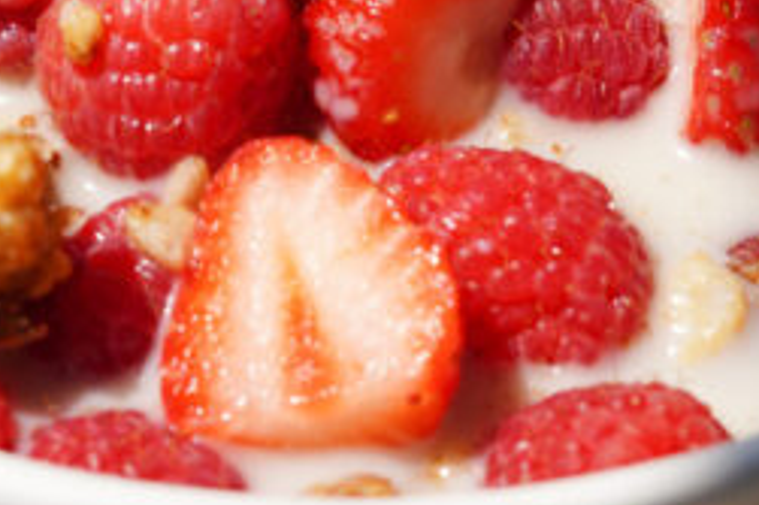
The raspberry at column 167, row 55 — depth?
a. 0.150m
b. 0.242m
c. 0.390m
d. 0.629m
c.
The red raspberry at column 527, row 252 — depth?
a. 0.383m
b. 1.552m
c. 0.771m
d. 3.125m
a.
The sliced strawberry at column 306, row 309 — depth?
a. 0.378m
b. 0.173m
a.
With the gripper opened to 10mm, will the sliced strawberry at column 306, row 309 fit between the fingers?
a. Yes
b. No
b.
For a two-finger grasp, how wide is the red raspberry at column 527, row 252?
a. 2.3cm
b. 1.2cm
a.
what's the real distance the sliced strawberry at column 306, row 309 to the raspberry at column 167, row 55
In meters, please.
0.025m
